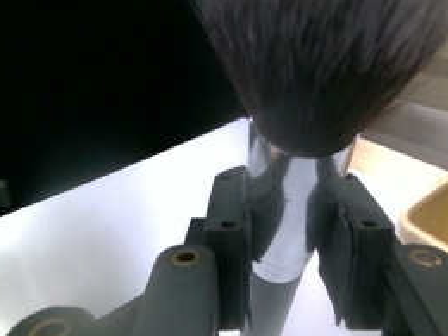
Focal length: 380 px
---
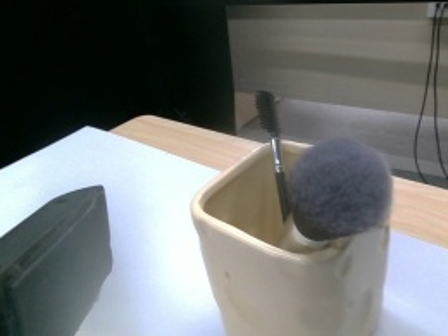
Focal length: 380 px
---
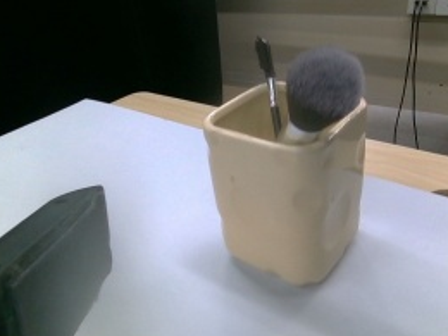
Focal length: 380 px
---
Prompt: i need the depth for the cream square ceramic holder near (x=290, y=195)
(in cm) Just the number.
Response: 19.8

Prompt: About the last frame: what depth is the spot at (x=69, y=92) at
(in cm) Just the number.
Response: 118.4

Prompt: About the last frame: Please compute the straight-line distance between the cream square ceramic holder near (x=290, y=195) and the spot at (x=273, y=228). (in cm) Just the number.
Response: 3.1

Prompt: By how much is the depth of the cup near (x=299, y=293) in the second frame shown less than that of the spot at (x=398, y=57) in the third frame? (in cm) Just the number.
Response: 113.2

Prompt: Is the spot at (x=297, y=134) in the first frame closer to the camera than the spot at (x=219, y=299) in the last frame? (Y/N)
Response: Y

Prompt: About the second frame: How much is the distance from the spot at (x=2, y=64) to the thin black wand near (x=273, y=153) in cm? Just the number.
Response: 102.6

